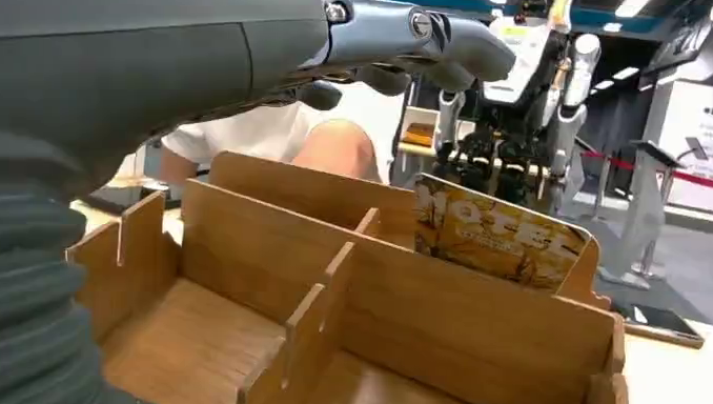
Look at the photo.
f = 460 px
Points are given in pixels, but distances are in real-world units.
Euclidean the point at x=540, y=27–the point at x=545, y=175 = 2 feet
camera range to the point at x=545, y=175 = 7 feet
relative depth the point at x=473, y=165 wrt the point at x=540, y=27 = 1 foot
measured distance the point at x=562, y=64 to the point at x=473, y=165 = 2 feet
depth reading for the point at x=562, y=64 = 6 feet
